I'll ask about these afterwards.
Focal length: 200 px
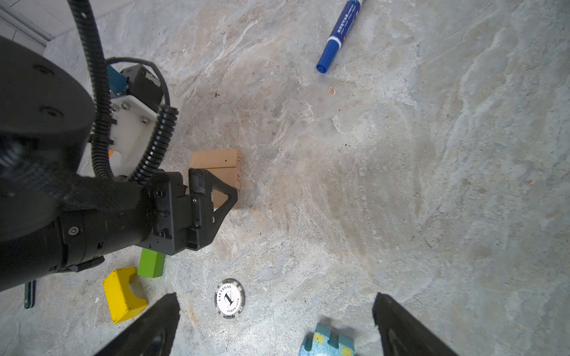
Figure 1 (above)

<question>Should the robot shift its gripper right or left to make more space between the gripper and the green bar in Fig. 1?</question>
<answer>Right</answer>
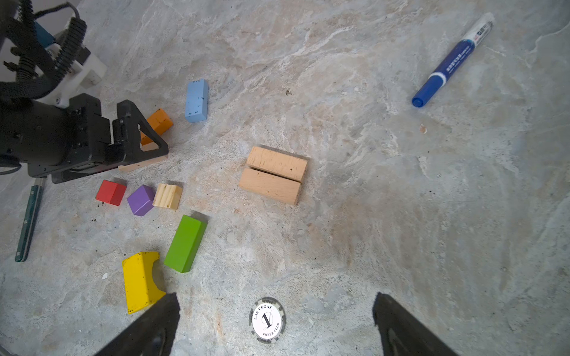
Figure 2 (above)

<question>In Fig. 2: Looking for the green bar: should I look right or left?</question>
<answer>Left</answer>
